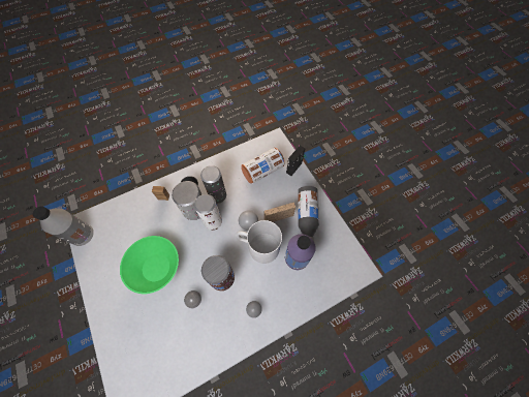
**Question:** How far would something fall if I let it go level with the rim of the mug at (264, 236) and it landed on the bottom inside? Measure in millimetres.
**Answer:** 99

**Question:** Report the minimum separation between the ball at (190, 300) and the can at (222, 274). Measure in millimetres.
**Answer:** 33

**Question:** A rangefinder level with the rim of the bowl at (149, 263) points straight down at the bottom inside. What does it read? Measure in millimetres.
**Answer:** 49

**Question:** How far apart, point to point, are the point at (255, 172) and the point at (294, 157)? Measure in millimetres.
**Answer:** 122

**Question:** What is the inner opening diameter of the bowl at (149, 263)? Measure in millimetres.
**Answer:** 139

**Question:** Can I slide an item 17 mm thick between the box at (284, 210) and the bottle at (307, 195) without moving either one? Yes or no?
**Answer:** no

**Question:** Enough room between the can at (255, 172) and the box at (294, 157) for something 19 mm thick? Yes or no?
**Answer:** no

